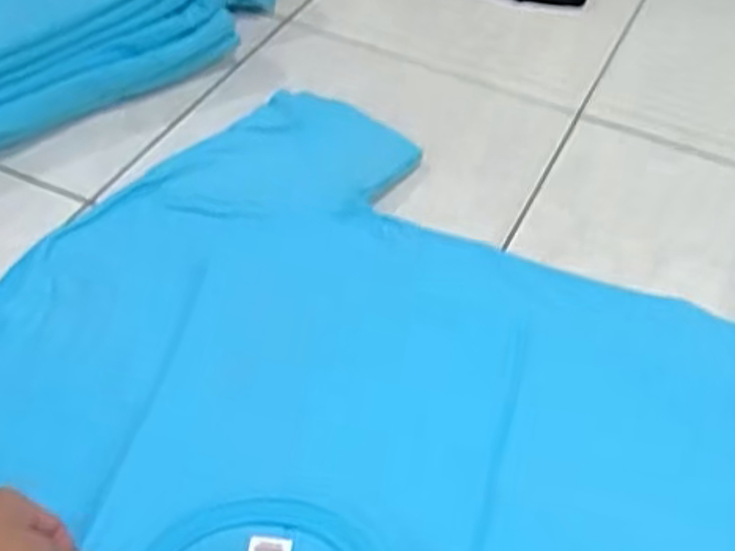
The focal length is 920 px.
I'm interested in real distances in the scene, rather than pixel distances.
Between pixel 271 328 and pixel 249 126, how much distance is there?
0.257 m

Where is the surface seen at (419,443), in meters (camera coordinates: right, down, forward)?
(0.049, 0.150, 0.810)

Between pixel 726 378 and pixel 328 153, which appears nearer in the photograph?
pixel 726 378

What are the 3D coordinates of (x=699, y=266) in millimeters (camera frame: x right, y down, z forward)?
(346, -8, 924)

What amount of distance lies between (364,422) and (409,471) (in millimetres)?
64

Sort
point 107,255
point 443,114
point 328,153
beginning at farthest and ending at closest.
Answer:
point 443,114, point 328,153, point 107,255

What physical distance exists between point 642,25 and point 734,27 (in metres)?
0.132

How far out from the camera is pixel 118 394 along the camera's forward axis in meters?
0.828

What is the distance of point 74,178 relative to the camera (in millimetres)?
969

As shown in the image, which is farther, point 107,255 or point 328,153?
point 328,153

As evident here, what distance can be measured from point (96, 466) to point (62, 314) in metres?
0.149

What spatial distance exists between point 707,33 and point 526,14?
0.246 m

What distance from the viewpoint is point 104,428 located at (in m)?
0.807

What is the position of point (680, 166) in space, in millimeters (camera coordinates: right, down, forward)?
(357, -123, 1014)

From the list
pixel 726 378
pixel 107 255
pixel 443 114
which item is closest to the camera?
pixel 726 378

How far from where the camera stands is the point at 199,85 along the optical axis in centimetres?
106.0

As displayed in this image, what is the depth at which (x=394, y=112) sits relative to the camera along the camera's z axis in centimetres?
109.2

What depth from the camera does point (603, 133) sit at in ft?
3.463

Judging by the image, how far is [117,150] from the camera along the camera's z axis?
995 mm

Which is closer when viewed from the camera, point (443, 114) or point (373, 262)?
point (373, 262)

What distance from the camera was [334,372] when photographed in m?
0.852

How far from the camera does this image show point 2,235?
92.1 centimetres

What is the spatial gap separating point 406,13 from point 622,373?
0.611 m
